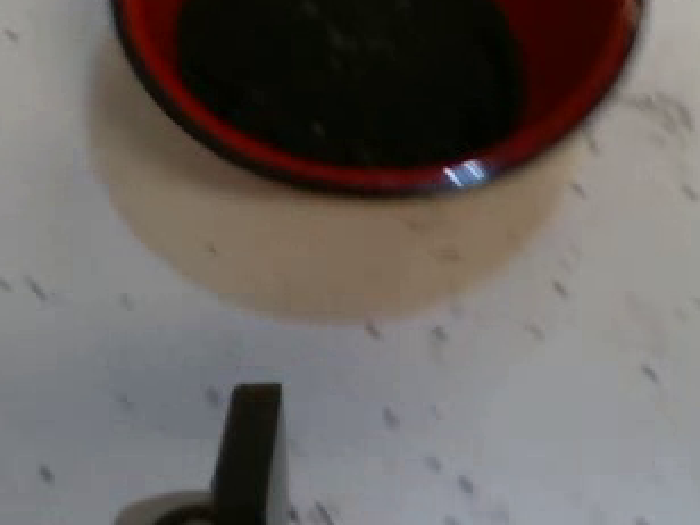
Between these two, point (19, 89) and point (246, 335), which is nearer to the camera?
point (246, 335)

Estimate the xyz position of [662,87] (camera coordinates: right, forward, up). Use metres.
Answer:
(0.101, 0.444, 0.057)

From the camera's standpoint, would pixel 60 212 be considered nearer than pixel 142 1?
No

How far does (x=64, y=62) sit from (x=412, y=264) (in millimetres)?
134

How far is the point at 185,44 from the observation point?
0.417m

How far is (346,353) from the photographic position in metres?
0.402

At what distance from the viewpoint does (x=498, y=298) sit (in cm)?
41.0

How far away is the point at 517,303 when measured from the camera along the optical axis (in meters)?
0.410

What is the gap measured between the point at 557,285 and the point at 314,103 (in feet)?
0.298

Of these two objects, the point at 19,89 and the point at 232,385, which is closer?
the point at 232,385

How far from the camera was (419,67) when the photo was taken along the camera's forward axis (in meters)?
0.419

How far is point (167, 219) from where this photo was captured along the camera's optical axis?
1.380 feet

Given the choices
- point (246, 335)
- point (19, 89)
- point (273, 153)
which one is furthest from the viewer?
point (19, 89)

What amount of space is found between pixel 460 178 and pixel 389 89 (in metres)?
0.061

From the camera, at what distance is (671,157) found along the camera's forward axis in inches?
17.02

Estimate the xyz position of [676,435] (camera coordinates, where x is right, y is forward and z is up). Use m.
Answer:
(0.091, 0.392, -0.048)

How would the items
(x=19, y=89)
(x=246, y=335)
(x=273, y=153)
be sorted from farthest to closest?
1. (x=19, y=89)
2. (x=246, y=335)
3. (x=273, y=153)

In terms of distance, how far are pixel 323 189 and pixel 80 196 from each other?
0.306 feet

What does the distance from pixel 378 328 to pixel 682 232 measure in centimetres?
9.8

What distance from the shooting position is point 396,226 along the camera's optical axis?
1.380 feet

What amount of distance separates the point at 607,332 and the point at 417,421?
0.207ft

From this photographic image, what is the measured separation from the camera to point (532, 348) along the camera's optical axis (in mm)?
404

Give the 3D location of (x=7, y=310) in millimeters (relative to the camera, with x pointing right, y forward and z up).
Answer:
(-101, 406, -14)
